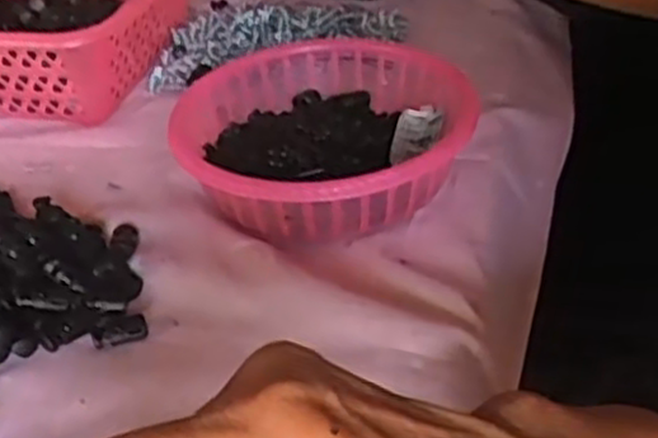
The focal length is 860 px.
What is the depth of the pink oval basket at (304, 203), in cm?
50.9
